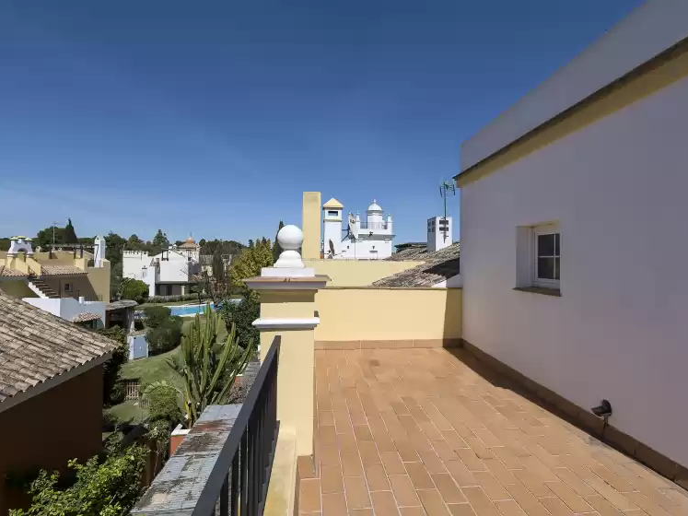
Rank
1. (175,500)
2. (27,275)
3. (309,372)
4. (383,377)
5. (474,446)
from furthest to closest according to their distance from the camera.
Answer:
(27,275) > (383,377) > (474,446) > (309,372) > (175,500)

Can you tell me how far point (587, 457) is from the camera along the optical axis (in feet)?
10.0

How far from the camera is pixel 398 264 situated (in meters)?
12.6

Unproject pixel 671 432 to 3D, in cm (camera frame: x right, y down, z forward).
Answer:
(236, 125, 267)

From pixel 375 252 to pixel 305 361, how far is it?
2228cm

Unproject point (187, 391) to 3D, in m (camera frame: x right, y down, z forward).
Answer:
(-2.65, 2.26, 6.57)

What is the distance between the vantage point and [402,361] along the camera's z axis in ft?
19.6

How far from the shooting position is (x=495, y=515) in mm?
2402

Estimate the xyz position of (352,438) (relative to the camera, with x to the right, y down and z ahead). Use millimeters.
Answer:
(79, 1618, 3431)

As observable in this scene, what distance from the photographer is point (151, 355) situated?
2523cm

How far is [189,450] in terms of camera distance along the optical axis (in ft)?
4.25

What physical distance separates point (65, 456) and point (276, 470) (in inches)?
304

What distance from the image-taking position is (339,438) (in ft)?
11.2

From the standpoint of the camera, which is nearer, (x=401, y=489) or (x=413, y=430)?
(x=401, y=489)

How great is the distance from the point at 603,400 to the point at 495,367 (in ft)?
6.94

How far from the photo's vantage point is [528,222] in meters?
4.59

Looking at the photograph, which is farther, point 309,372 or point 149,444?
point 149,444

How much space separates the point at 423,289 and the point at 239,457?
583cm

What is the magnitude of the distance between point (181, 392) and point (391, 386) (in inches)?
202

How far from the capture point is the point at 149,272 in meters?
46.6

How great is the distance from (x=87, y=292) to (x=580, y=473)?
3292cm

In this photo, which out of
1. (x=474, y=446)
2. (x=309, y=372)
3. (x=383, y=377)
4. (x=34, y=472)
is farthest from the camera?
(x=34, y=472)
